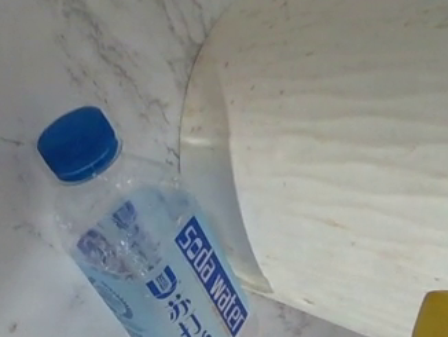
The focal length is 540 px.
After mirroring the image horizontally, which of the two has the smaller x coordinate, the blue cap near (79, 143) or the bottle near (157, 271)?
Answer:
the bottle
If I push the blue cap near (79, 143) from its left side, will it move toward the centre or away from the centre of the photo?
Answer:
toward the centre
